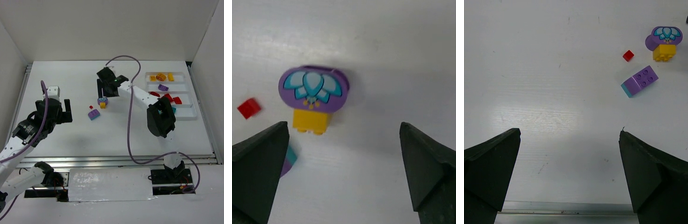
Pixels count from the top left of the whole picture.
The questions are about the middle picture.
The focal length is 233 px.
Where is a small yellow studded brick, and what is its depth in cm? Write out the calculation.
Position in the image: (310, 120)
Opposite edges: (293, 119), (327, 124)
Size in pixels = sqrt((327 - 293)^2 + (124 - 119)^2) = 34 px
Real size ≈ 3.2 cm
Depth = focal length * real size / size in pixels = 233 * 3.2 / 34 = 21.9 cm
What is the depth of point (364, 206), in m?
0.265
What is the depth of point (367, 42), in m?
0.227
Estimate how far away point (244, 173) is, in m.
0.091
